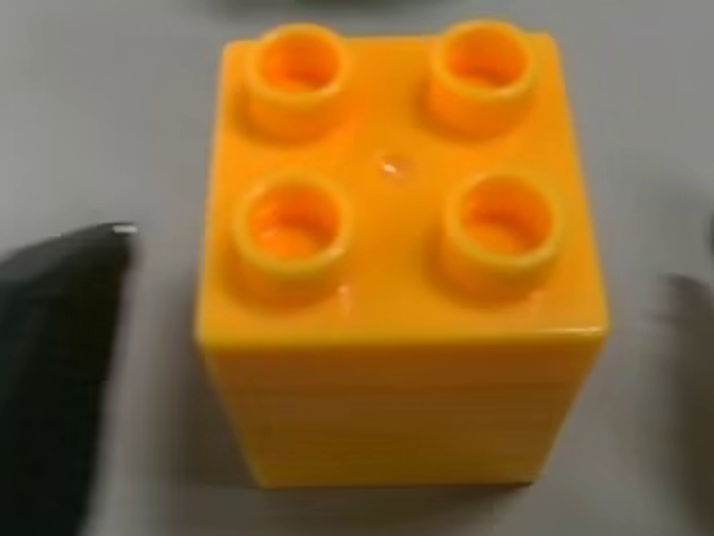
What's the spatial distance between the spot at pixel column 278, row 48 and the orange-yellow cube at pixel column 399, row 251? about 0.025 m
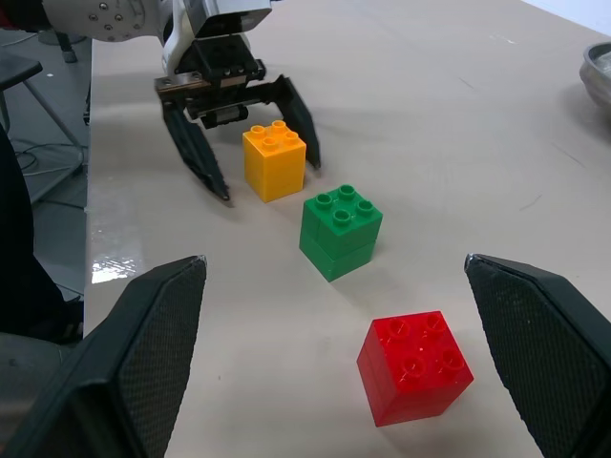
What's the spatial distance between the green cube at pixel column 341, row 231 and the spot at pixel column 370, row 413? about 0.082 m
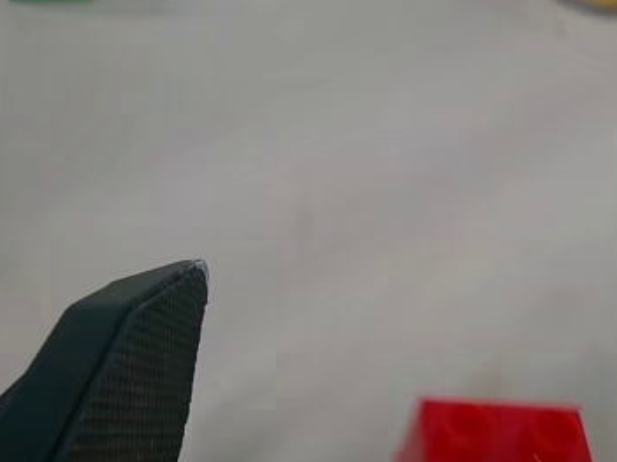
What's the spatial distance between the spot at pixel column 544, row 359 and the spot at pixel column 44, row 425? about 0.130 m
